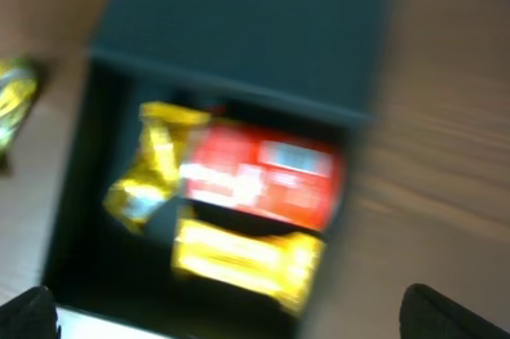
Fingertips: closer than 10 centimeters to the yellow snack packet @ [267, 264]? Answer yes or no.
No.

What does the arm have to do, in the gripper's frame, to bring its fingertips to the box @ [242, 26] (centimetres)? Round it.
1 centimeter right / 4 centimeters up / 24 centimeters forward.

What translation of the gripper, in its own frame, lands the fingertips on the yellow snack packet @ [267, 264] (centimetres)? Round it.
In the end effector's own frame, reaching the yellow snack packet @ [267, 264] takes a move of 3 centimeters right, 13 centimeters down and 19 centimeters forward.

